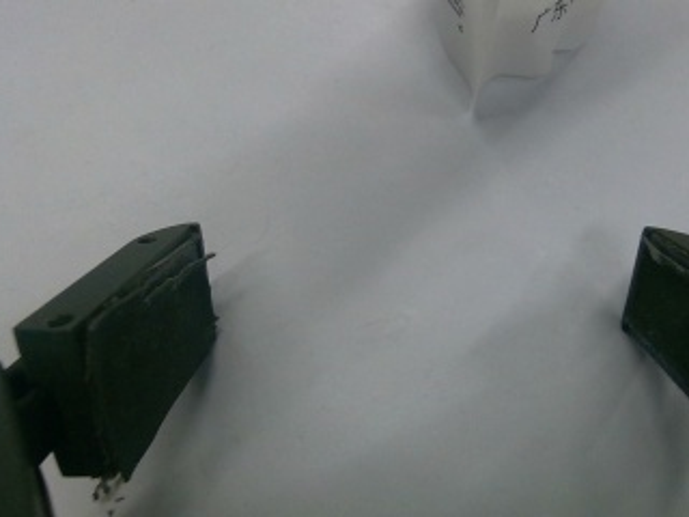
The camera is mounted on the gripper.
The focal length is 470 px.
Looking at point (629, 91) and point (173, 451), the camera sits closer to point (173, 451).
The distance from the camera to point (474, 406) comes out to 3.6 inches.
From the look of it, point (87, 225) is 4.4 inches from the camera.
The distance between the lens and point (636, 304) is 3.5 inches.
The distance between the lens and point (638, 238) is 4.1 inches.
Looking through the camera, point (567, 227) is about 4.1 inches away.
